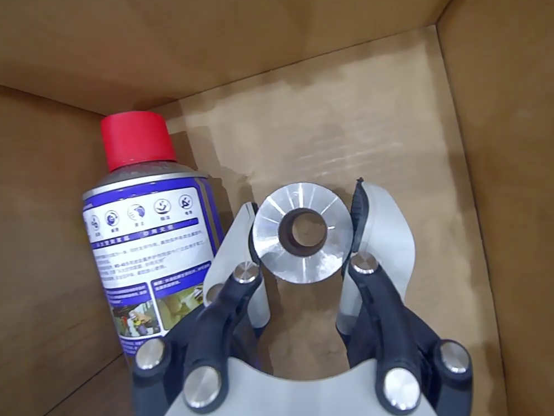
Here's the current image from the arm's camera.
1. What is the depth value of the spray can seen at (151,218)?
Maybe 11.7 cm.
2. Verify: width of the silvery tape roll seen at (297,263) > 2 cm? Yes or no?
Yes
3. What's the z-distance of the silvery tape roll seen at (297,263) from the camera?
The camera is 10.9 cm from the silvery tape roll seen at (297,263).
